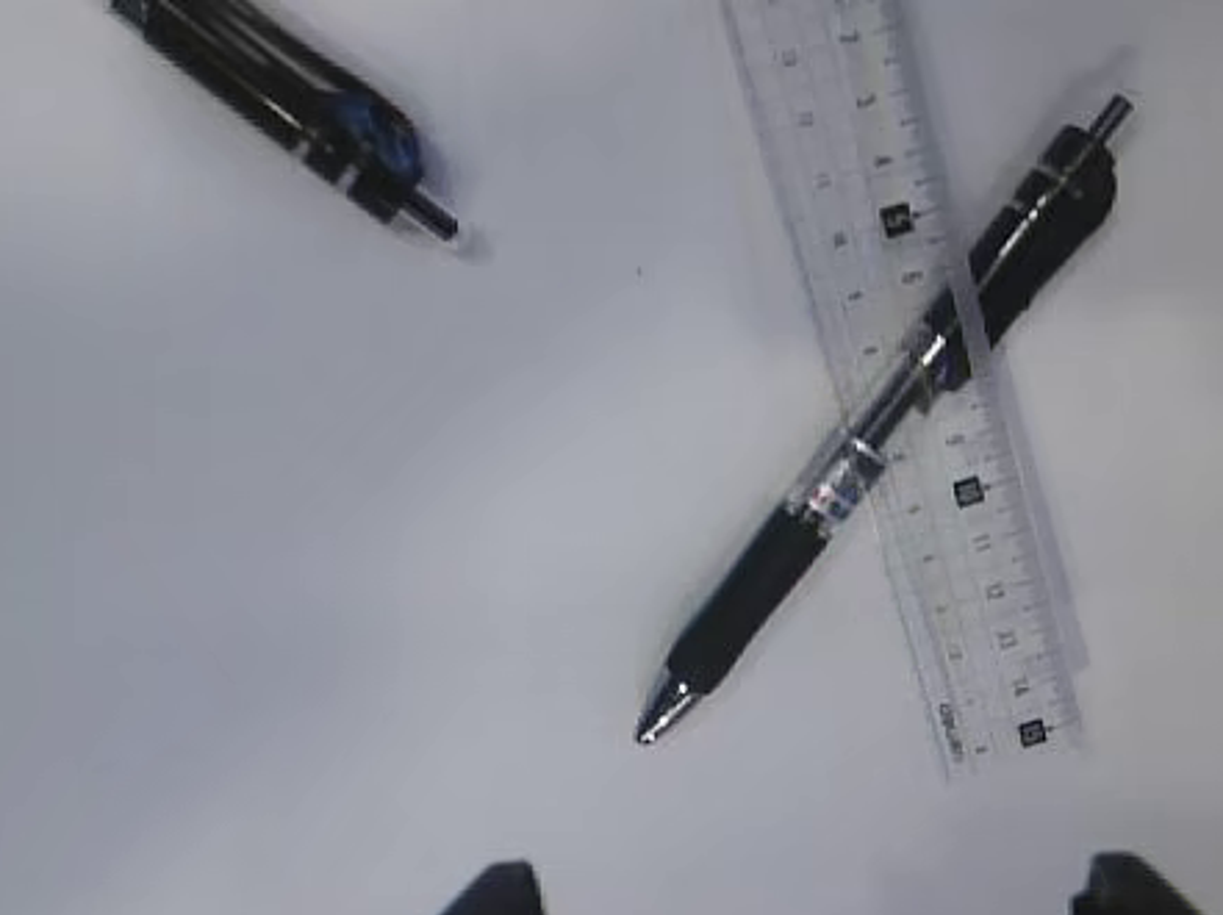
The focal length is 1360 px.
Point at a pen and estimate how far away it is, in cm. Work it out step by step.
Location: (309, 103)
Edge pixels: (271, 137), (329, 59)
Apparent size = sqrt((329 - 271)^2 + (137 - 59)^2) = 97 px
Physical size: about 1.5 cm
Distance from the camera = focal length * physical size / apparent size = 1360 * 1.5 / 97 = 21.0 cm
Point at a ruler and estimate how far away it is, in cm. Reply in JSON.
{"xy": [827, 67], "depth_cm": 23.4}
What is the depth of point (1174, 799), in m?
0.303
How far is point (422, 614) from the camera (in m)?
0.254
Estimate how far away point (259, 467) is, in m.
0.239
